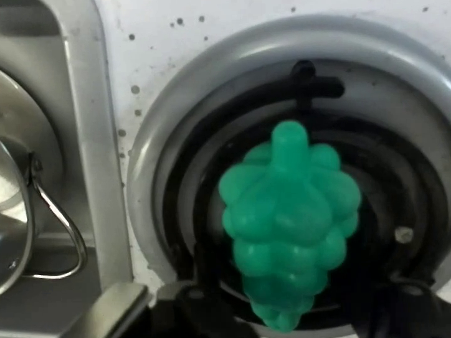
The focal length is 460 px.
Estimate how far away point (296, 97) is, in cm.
15.2
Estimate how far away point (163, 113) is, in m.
0.167
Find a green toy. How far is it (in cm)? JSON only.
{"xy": [291, 197], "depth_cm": 12.8}
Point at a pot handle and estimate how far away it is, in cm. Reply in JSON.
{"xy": [75, 238], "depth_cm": 21.7}
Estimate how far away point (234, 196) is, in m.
0.141
